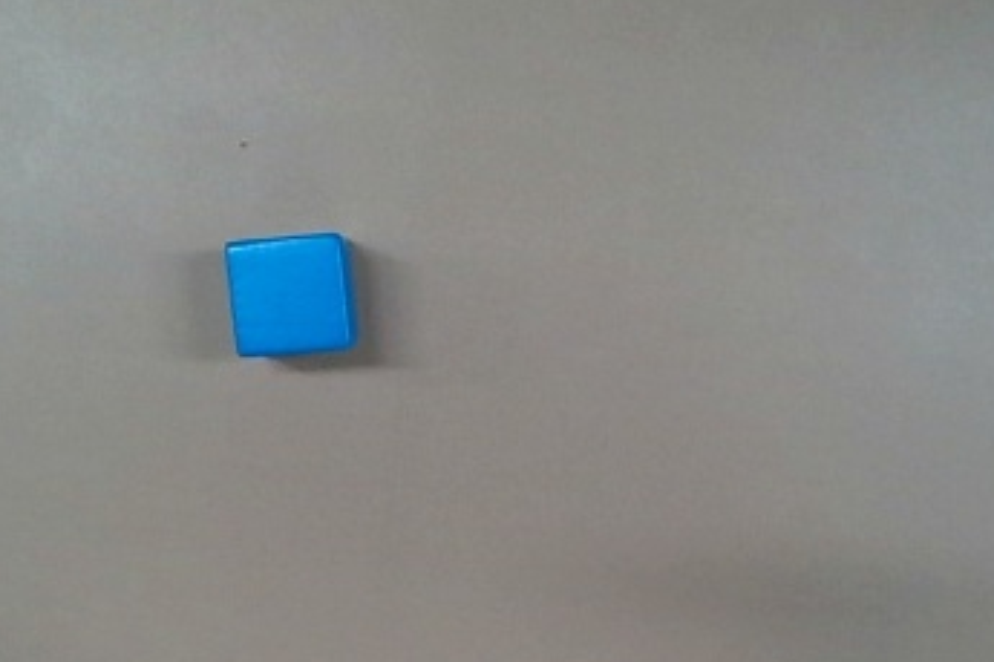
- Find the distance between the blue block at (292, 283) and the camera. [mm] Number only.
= 475
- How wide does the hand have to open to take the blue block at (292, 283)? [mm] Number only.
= 52
